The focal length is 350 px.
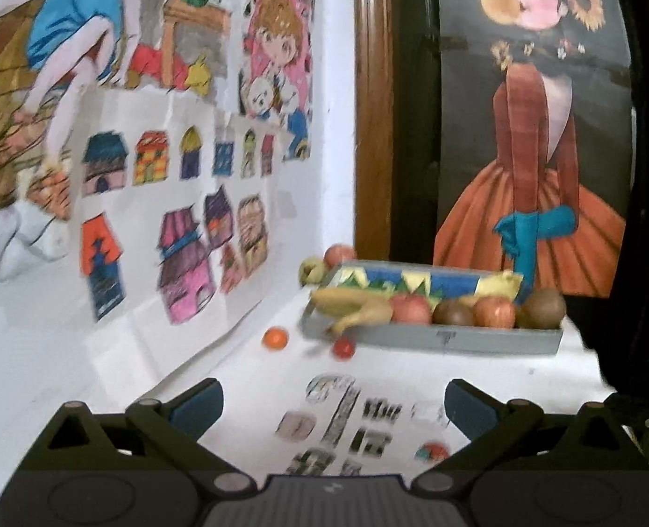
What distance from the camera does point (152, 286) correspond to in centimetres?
29.2

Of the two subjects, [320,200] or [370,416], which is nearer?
[370,416]

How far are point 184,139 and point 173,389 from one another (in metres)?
0.253

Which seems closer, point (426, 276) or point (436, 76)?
point (426, 276)

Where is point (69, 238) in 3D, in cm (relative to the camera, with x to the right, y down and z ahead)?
(-18.8, -2.4, 20.5)

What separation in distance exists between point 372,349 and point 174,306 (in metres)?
0.248

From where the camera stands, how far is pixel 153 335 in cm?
28.9

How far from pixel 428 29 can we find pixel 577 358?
0.867m

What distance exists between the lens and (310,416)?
310mm

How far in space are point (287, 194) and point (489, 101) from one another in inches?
24.59

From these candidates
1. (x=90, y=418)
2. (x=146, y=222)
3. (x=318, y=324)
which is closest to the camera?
(x=90, y=418)

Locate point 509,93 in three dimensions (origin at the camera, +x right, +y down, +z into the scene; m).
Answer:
(0.485, -0.472, 0.751)

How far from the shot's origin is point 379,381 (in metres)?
0.366

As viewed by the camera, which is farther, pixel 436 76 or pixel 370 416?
pixel 436 76

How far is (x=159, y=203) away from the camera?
293mm

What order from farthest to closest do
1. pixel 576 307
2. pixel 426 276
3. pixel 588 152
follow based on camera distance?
pixel 576 307, pixel 588 152, pixel 426 276

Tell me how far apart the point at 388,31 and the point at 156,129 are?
1.908 feet

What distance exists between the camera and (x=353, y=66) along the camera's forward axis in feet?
2.156

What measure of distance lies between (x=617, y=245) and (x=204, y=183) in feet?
3.546

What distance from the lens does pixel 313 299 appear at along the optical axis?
48.8 cm

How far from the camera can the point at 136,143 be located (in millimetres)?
252

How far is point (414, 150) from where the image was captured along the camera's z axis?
0.870 metres

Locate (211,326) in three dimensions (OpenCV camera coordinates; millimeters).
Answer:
(-128, 69, 370)
